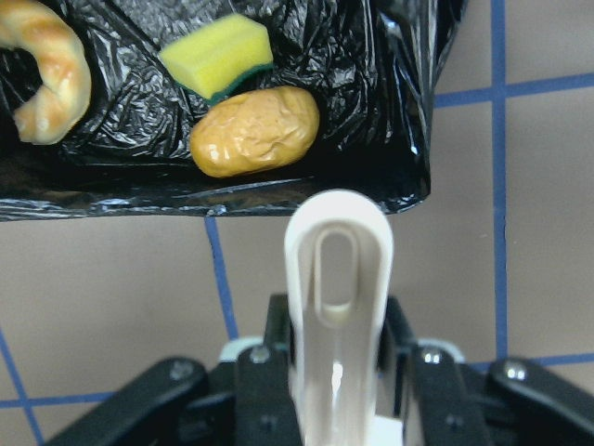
| straight-line distance the surface at (357,350) to the surface at (324,171) | 18.7 cm |
| farther from viewpoint the surface at (357,350) vs the surface at (495,161) | The surface at (495,161) |
| the surface at (362,358) camera distance | 14.7 cm |
| viewer distance to the surface at (30,321) | 40.5 cm |
| depth reading for the surface at (144,173) | 33.9 cm |
| direct distance the surface at (368,209)–the surface at (30,321) | 40.6 cm |
| Euclidean the surface at (495,161)–the surface at (362,358) | 25.2 cm |
